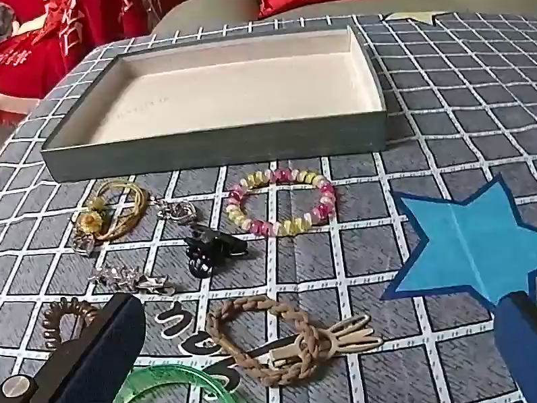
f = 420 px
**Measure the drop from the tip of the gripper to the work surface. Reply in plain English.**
The tips are 7.6 centimetres up.

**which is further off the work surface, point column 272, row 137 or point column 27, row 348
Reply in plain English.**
Point column 272, row 137 is higher.

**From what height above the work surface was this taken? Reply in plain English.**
It's 18.5 centimetres up.

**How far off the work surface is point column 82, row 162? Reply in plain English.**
It's 2.0 centimetres up.

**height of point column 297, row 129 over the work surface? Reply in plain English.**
Its height is 2.9 centimetres.

